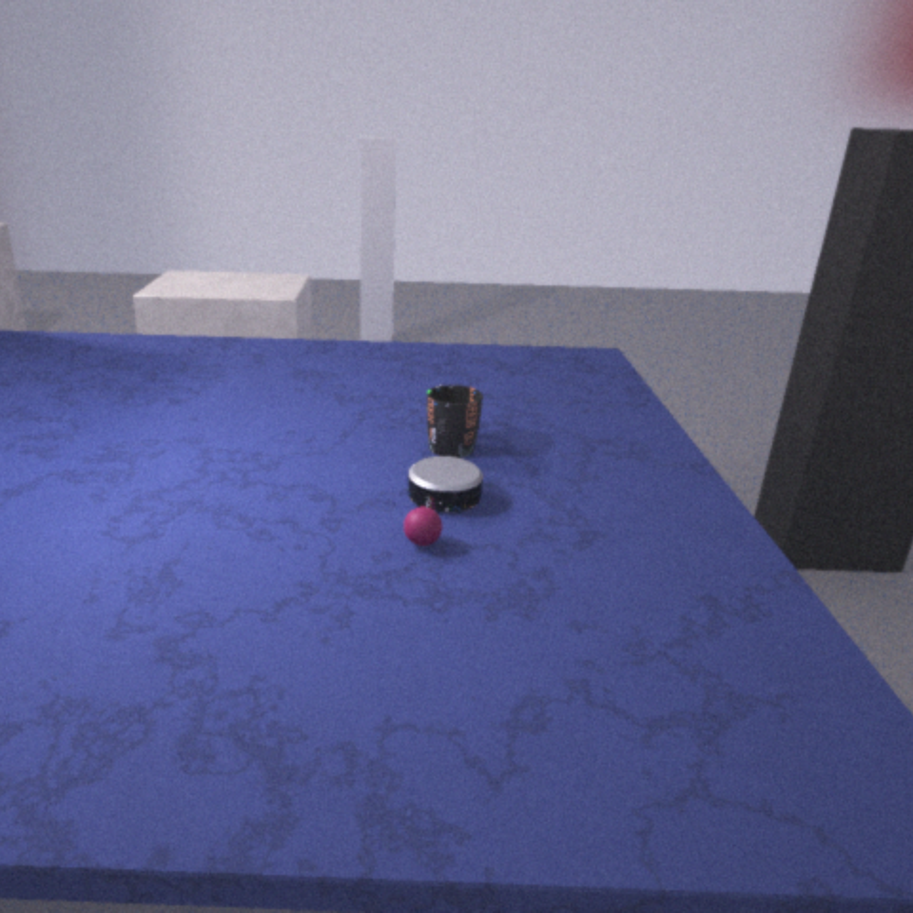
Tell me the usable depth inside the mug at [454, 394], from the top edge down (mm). 74 mm
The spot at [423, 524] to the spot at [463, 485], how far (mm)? 94 mm
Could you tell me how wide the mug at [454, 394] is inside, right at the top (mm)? 66 mm
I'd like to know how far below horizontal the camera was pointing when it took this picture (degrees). 25 deg
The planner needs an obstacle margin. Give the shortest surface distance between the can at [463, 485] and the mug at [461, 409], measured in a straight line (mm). 63 mm
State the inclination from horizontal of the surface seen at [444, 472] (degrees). 0 deg
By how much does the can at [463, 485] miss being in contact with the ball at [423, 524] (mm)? 43 mm
